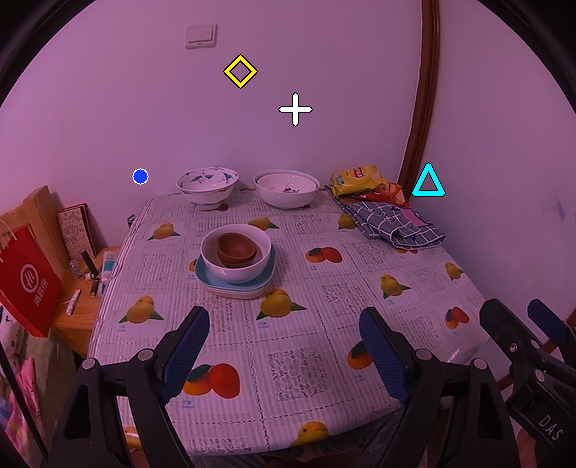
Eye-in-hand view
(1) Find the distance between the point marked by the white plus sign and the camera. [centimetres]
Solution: 59.4
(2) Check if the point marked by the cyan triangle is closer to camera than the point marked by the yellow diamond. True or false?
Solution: false
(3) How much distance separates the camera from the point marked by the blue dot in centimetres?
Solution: 59.5
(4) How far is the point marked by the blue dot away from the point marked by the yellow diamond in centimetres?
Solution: 45.9
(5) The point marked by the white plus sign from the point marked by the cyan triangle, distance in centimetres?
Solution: 57.7
